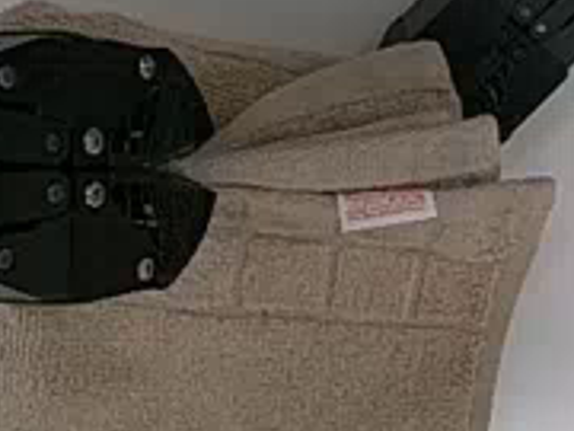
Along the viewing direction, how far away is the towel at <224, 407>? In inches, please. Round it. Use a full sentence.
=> The distance between the lens and the towel at <224, 407> is 10 inches.
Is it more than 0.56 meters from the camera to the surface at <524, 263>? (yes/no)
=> no
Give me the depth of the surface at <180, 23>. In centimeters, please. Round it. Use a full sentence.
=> The surface at <180, 23> sits 26 centimeters from the camera.
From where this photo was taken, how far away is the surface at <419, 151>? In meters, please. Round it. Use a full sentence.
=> From where the picture was taken, the surface at <419, 151> is about 0.22 meters away.
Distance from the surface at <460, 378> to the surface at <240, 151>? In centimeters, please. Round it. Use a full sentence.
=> Taking depth into account, the surface at <240, 151> and the surface at <460, 378> are 12 centimeters apart.
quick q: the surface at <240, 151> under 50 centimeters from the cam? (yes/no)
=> yes
